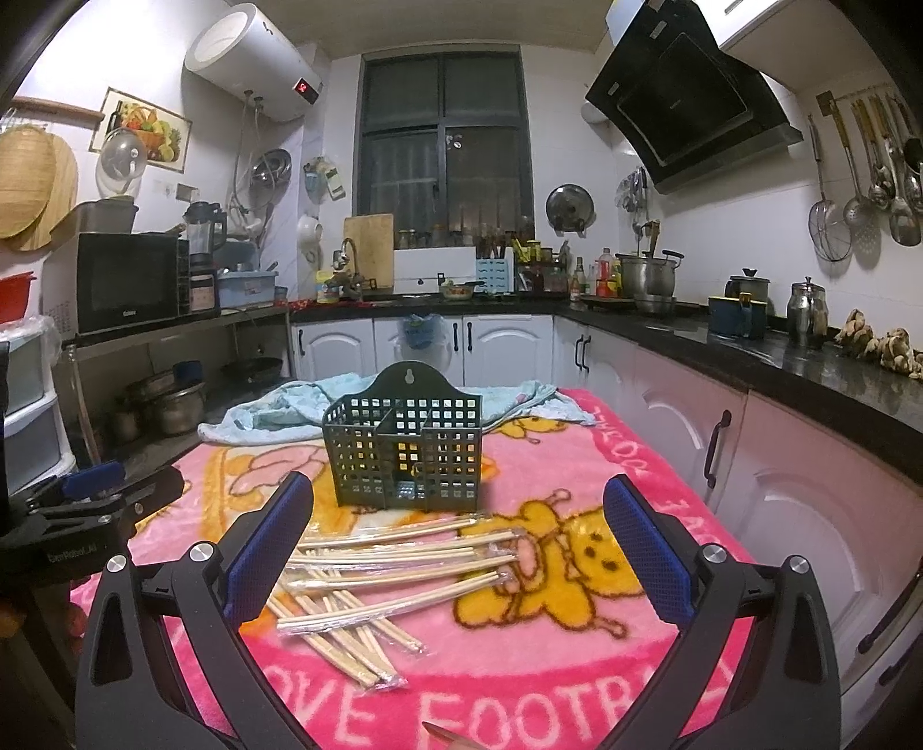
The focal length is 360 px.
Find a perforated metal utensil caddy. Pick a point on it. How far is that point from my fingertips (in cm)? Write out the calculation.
Where the fingertips would meet: pixel (460, 477), depth ≈ 12.9 cm
Perforated metal utensil caddy: pixel (402, 441), depth ≈ 37.1 cm
Ahead = object depth - fingertip depth = 37.1 - 12.9 = 24.2 cm
Right of the fingertips ≈ -6.0 cm
Down from the fingertips ≈ 3.0 cm
Distance = sqrt(ahead^2 + right^2 + down^2) = sqrt(24.2^2 + (-6.0)^2 + 3.0^2) = 25.1 cm
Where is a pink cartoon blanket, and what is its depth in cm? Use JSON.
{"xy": [540, 662], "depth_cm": 19.1}
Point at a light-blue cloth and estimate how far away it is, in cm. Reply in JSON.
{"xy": [289, 412], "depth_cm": 62.6}
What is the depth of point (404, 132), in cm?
200.2
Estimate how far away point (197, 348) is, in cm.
133.5
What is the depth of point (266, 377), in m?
1.46
